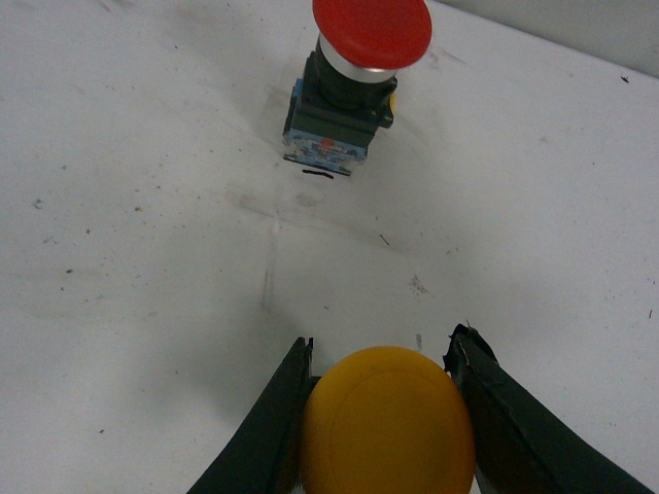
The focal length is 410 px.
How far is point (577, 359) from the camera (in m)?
0.194
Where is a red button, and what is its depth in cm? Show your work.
Pixel: (374, 33)
Endpoints: (323, 34), (430, 34)
Size in pixels = 430 - 323 = 107 px
Actual size: about 3.4 cm
Depth = focal length * actual size / size in pixels = 410 * 3.4 / 107 = 13.0 cm
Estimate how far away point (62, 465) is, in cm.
13.4
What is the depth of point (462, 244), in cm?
19.6
